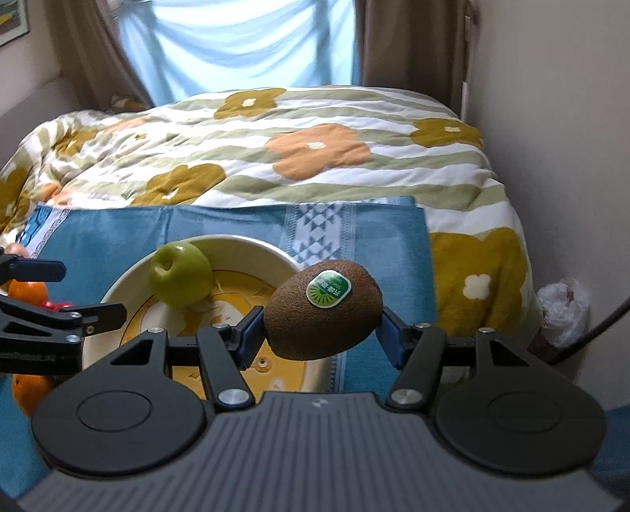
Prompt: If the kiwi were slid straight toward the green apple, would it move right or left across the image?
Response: left

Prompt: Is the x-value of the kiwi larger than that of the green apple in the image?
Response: yes

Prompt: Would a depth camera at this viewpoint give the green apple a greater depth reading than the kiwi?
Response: yes

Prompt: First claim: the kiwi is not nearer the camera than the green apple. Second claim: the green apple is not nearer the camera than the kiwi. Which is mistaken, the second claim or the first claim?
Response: the first claim

